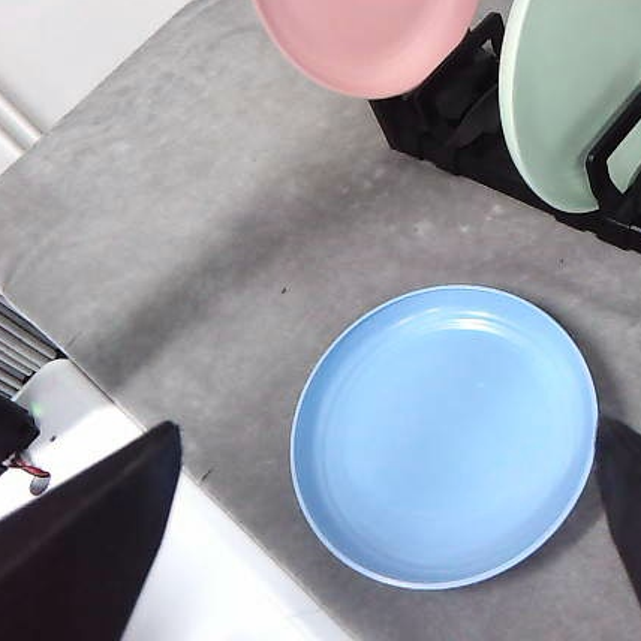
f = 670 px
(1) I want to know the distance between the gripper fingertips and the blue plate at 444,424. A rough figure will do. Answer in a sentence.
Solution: The blue plate at 444,424 sits 33 centimetres from the gripper's fingertips.
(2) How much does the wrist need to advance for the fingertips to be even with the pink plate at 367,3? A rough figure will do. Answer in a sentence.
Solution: Only counting the approach direction, the pink plate at 367,3 is forward of the fingertip plane by 42 centimetres.
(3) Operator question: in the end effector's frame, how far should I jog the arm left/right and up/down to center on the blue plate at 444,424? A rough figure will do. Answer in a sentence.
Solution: The sideways and vertical offset from the gripper's axis to the blue plate at 444,424 is 4 centimetres to the right and 18 centimetres down.
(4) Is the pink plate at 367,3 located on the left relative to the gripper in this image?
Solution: Yes
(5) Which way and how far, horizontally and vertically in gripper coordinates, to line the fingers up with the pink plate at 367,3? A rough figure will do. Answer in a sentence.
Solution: In the gripper's frame, pointing the fingers straight at the pink plate at 367,3 calls for a shift of 1 centimetre to the left and 8 centimetres up.
